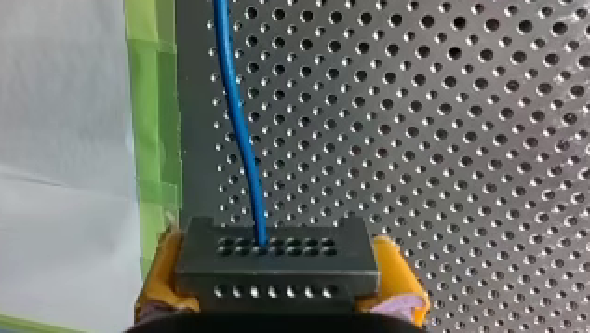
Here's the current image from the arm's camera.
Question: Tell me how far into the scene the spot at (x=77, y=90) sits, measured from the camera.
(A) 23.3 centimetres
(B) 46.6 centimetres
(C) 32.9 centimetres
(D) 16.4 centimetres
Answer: B

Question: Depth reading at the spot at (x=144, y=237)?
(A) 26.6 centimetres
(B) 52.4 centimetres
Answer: B

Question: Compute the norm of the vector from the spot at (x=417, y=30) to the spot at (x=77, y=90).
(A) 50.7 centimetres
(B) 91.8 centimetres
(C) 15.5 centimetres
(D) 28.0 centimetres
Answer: D

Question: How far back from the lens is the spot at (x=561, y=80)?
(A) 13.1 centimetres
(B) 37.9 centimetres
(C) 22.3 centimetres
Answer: B

